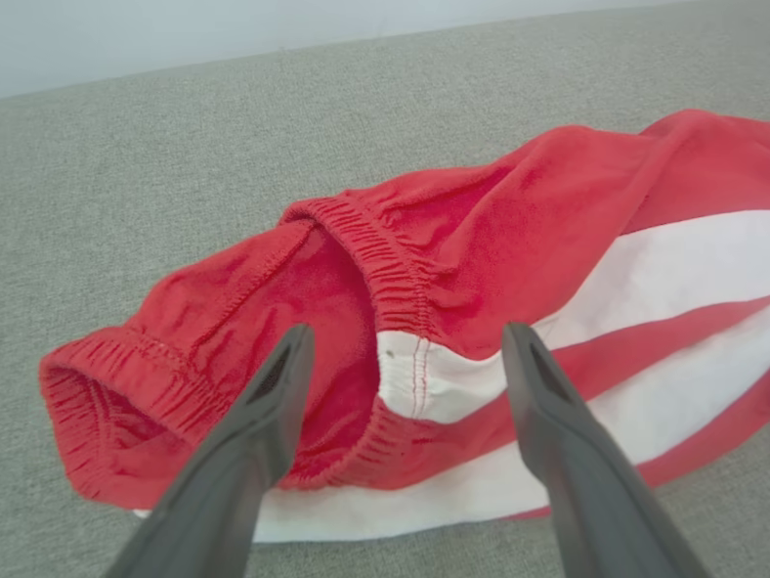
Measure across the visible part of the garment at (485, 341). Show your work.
Real size ≈ 13.0 cm
Endpoints: (437, 171), (534, 510)
Apparent size = √((534 − 437)² + (510 − 171)²) = 353 px
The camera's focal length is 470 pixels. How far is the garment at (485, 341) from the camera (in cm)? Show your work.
Distance = focal length × real size ÷ apparent size = 470 × 13.0 ÷ 353 = 17.3 cm
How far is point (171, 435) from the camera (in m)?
0.149
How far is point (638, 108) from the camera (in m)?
0.289
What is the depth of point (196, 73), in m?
0.313
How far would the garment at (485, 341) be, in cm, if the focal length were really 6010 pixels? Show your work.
Distance = focal length × real size ÷ apparent size = 6010 × 13.0 ÷ 353 = 221.3 cm
